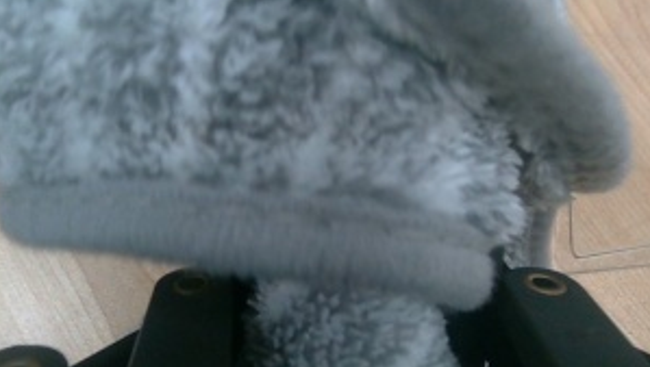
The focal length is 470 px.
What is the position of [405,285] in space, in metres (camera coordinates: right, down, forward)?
(0.011, 0.014, 0.068)

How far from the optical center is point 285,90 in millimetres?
65

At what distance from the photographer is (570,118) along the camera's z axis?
0.076m

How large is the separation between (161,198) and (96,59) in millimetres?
23

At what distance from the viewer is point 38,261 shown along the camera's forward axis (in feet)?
0.557

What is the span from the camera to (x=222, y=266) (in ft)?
0.216

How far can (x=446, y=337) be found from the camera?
7.1cm

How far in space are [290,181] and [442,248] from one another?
2.4cm

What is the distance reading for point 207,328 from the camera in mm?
63

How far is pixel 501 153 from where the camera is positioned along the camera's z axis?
73mm

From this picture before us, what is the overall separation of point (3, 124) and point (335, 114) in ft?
0.164

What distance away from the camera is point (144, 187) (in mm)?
66

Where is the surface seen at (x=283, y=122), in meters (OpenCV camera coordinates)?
(-0.006, -0.008, 0.066)

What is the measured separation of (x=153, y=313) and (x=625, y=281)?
0.568ft

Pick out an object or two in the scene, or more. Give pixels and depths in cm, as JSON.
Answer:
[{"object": "grey fleecy sock", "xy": [272, 137], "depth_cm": 6.6}]
